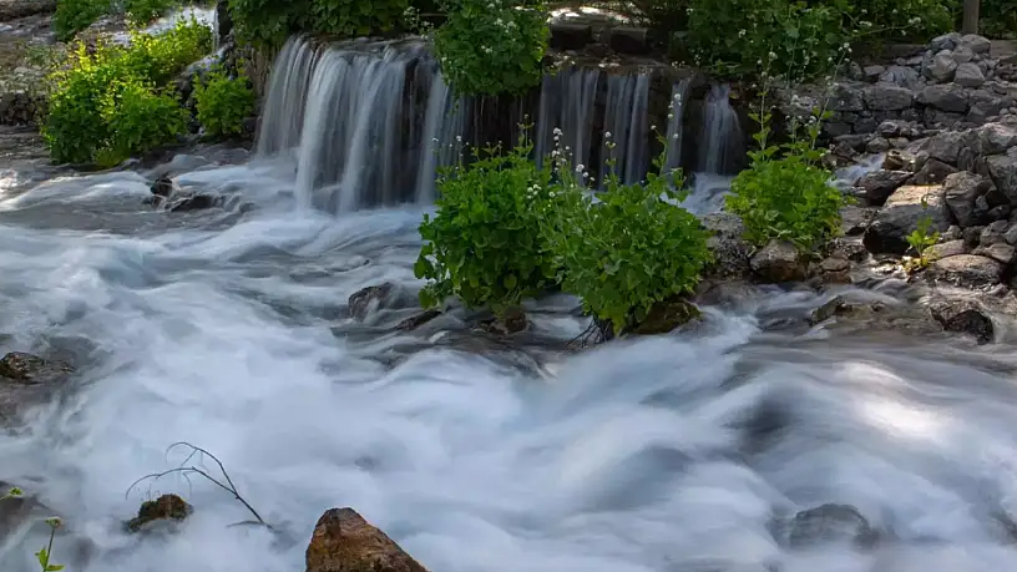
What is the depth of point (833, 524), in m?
4.879
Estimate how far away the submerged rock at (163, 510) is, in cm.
531.2
